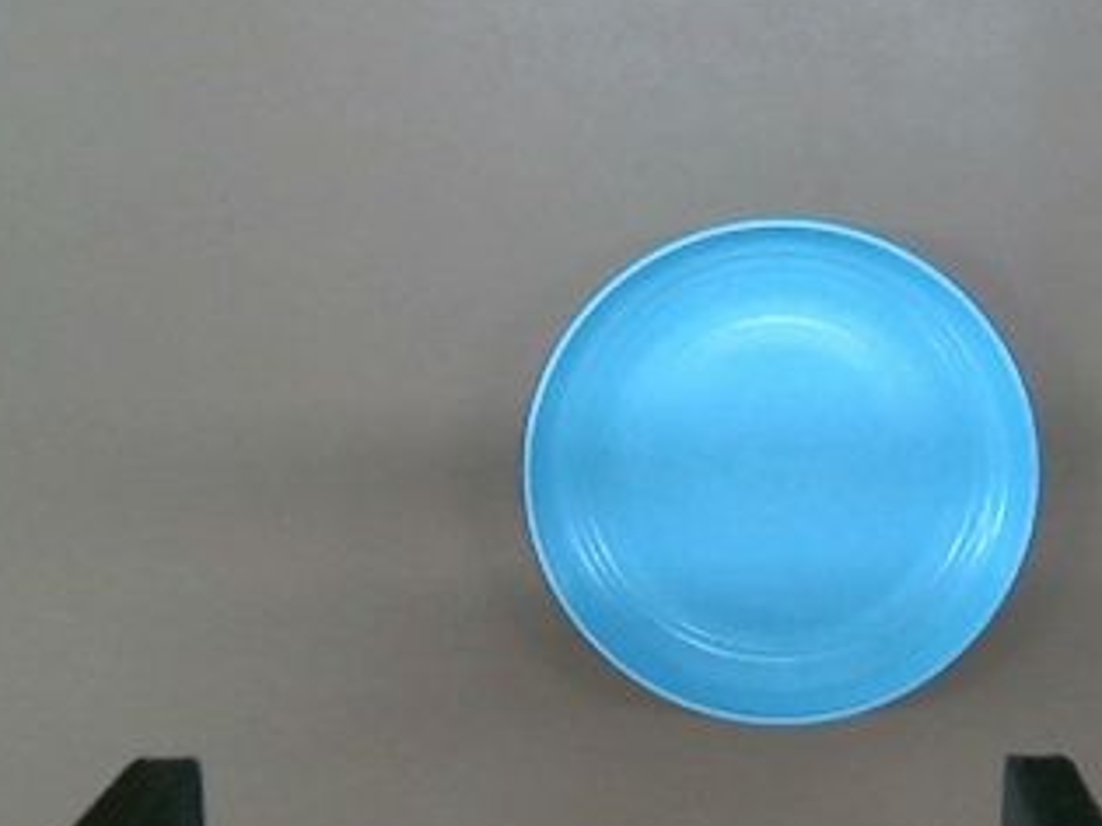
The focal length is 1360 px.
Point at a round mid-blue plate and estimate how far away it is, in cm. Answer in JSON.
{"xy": [778, 432], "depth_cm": 53.4}
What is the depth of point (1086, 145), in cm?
52.9
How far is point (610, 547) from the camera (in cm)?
53.5
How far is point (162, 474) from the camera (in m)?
0.553
